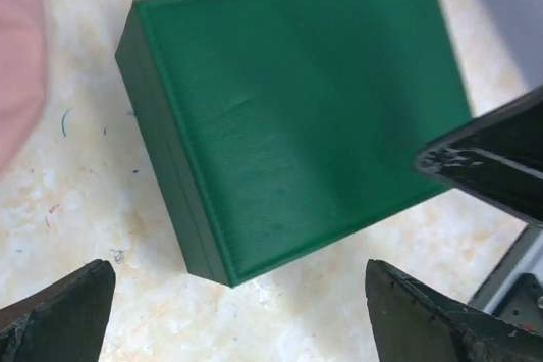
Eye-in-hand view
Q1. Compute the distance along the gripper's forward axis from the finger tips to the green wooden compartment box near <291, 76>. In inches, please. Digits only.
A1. 6.2

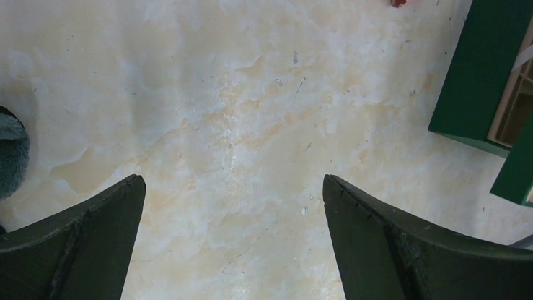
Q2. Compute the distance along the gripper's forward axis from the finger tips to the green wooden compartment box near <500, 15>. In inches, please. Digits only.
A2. 8.6

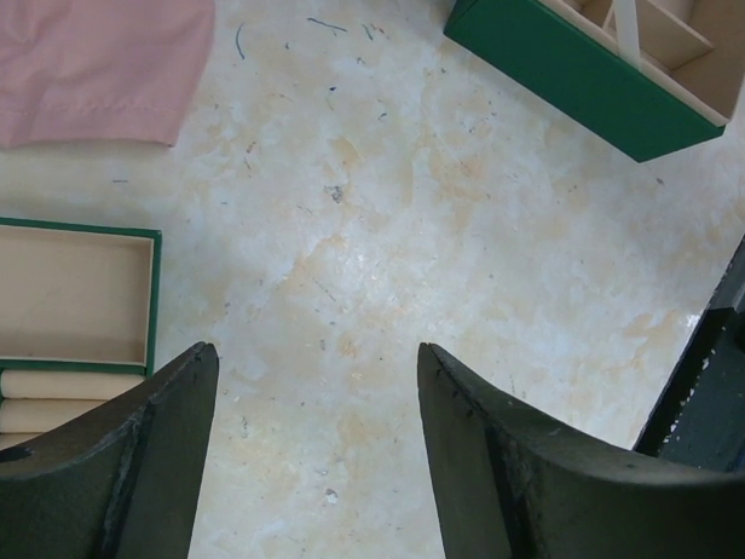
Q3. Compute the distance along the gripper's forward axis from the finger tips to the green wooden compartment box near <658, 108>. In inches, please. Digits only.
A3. 8.1

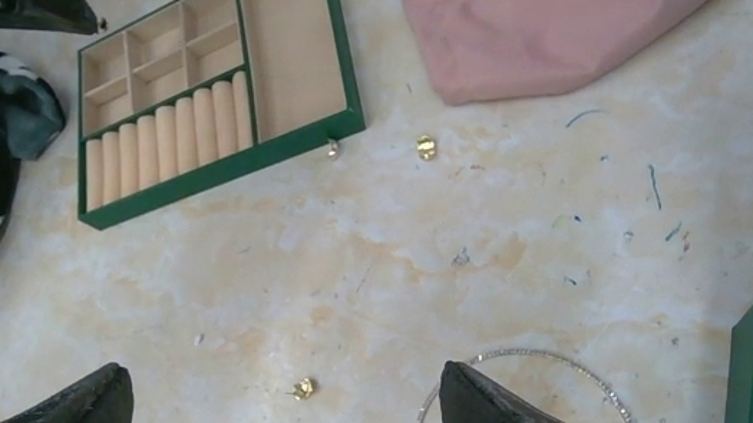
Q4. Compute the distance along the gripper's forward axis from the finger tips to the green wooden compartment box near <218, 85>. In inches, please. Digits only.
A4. 11.9

